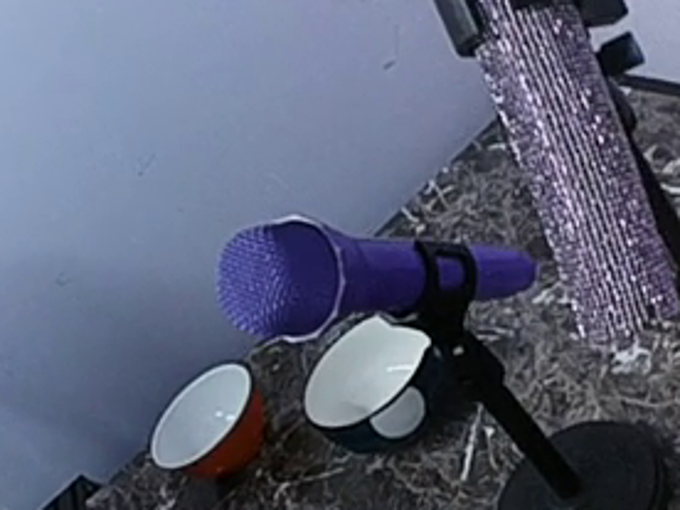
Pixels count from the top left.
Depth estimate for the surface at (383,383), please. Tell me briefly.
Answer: Somewhere near 646 millimetres.
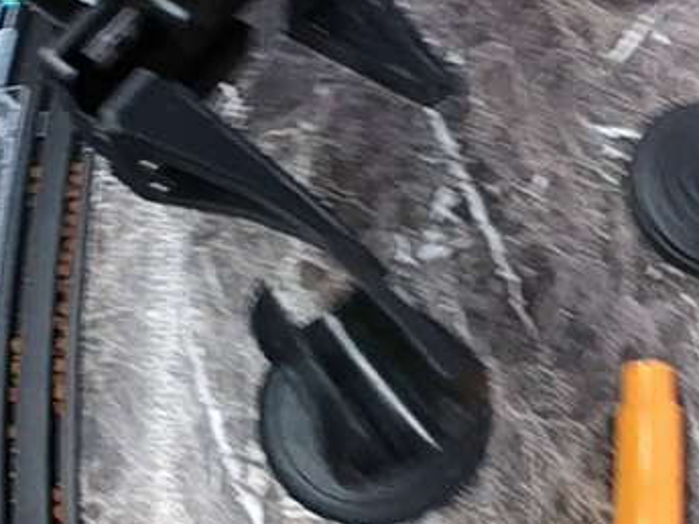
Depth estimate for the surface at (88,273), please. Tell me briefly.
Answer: Somewhere near 376 millimetres.
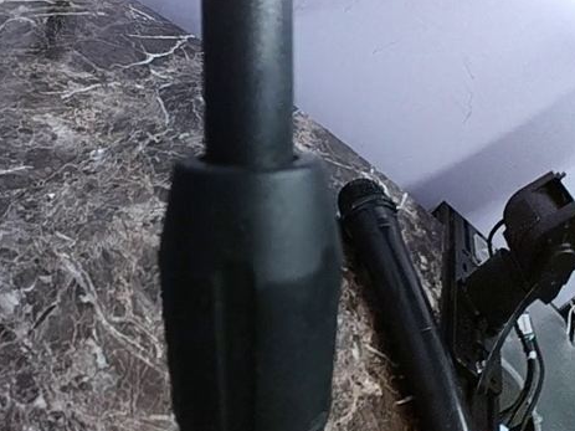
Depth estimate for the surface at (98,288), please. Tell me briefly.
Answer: Somewhere near 201 millimetres.
